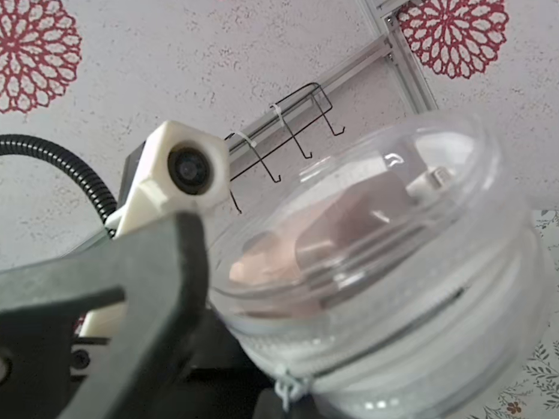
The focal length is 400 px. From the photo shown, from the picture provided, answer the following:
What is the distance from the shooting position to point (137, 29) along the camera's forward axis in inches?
23.38

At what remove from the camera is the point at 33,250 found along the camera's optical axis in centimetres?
56.8

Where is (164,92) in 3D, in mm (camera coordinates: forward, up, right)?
(614, 170, -177)

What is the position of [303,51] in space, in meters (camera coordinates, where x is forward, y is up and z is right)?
(0.697, 0.262, 0.042)

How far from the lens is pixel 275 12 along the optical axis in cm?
67.3

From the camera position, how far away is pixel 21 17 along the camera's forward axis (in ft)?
1.77

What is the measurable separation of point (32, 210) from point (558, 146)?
0.79 m

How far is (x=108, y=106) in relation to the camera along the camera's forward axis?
58.7 cm

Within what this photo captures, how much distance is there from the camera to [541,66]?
576 millimetres

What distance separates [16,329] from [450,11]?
72.3 cm

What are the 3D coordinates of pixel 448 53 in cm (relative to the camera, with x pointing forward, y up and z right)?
(68.7, 25.5, 29.7)

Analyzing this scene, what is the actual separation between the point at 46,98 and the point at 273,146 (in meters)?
0.34

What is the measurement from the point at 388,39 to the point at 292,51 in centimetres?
19.2

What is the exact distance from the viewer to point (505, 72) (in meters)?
0.62

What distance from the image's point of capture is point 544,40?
0.55 metres

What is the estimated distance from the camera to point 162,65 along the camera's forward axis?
0.61m
